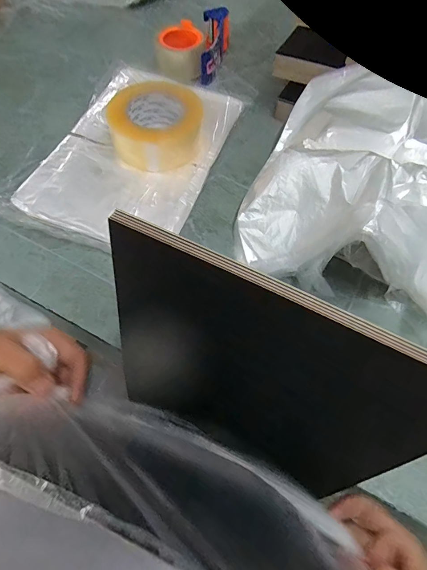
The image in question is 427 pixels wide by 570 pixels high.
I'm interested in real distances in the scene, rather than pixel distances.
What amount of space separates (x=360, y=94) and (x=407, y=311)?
26.0 centimetres

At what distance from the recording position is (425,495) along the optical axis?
316 mm

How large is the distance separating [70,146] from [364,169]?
1.334ft

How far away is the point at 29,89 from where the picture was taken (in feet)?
2.012

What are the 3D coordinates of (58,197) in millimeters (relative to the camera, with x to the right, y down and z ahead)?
(-211, -118, 454)

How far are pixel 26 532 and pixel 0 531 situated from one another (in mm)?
15

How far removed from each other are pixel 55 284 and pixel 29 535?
26.8 centimetres

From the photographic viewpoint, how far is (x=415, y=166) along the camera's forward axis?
0.331 meters

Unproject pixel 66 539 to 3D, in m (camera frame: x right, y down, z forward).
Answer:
(-0.097, 0.169, 0.220)

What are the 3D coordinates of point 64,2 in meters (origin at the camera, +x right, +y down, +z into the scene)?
(-0.295, -0.556, 0.664)

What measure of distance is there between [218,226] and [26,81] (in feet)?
1.599

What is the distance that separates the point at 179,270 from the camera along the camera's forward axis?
380 millimetres

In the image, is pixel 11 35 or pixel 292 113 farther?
pixel 11 35

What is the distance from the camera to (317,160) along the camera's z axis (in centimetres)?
36.3

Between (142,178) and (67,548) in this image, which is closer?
(67,548)

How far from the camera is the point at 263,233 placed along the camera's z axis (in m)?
0.413

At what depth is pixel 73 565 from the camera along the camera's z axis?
207 millimetres

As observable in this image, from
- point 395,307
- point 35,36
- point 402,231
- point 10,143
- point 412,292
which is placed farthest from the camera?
point 35,36

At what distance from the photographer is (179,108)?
50.6 cm

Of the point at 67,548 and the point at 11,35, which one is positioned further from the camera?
the point at 11,35

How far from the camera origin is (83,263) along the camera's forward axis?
1.410 feet

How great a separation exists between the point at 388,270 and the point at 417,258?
36mm

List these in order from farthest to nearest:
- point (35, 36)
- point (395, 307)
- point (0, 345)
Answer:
point (35, 36) > point (395, 307) > point (0, 345)
